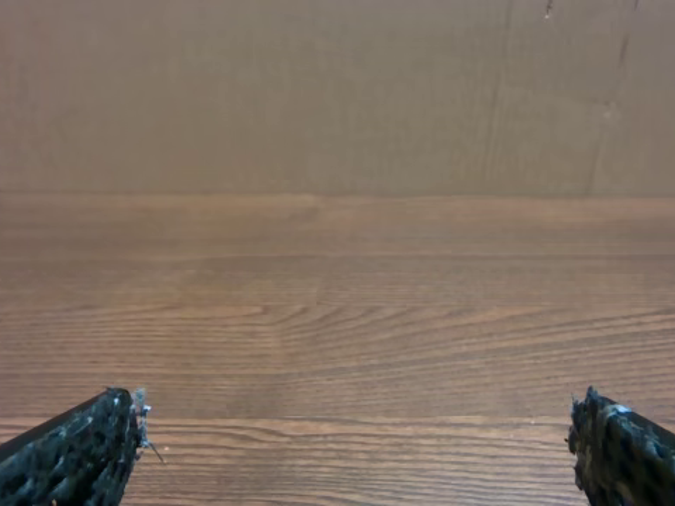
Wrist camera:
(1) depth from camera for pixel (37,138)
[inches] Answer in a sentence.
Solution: The camera sees pixel (37,138) at a depth of 24.1 in.
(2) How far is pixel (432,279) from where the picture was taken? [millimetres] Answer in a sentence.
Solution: From the viewpoint of this photo, pixel (432,279) is 439 mm away.
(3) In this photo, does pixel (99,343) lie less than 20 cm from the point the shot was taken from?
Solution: no
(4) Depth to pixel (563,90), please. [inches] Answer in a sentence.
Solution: Pixel (563,90) sits 21.5 in from the camera.
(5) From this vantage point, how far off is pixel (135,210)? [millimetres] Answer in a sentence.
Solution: The estimated depth of pixel (135,210) from the camera is 592 mm.
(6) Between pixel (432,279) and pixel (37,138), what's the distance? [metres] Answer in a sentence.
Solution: Pixel (432,279) and pixel (37,138) sit about 0.542 m from each other.
